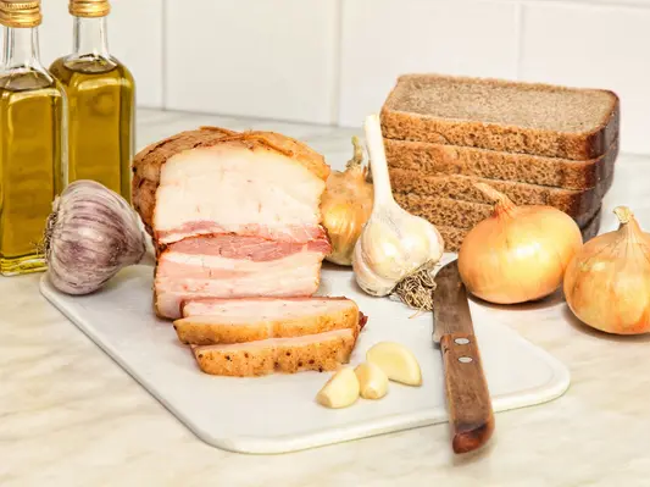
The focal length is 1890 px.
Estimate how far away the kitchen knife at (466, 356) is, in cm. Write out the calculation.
Edge pixels: (444, 265), (476, 448)
Real size across the view ≈ 9.9 cm
Apparent size = √((476 − 444)² + (448 − 265)²) = 186 px
Depth = focal length × real size / apparent size = 1890 × 9.9 / 186 = 100.6 cm
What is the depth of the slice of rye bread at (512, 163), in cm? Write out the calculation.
Edge pixels: (386, 157), (611, 175)
Real size across the view ≈ 14.4 cm
Apparent size = √((611 − 386)² + (175 − 157)²) = 226 px
Depth = focal length × real size / apparent size = 1890 × 14.4 / 226 = 120.4 cm
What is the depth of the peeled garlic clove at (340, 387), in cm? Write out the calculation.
Edge pixels: (316, 396), (359, 396)
Real size across the view ≈ 2.3 cm
Apparent size = 359 − 316 = 43 px
Depth = focal length × real size / apparent size = 1890 × 2.3 / 43 = 101.1 cm
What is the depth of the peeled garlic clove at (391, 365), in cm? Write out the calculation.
Edge pixels: (373, 345), (421, 385)
Real size across the view ≈ 3.4 cm
Apparent size = √((421 − 373)² + (385 − 345)²) = 62 px
Depth = focal length × real size / apparent size = 1890 × 3.4 / 62 = 103.6 cm
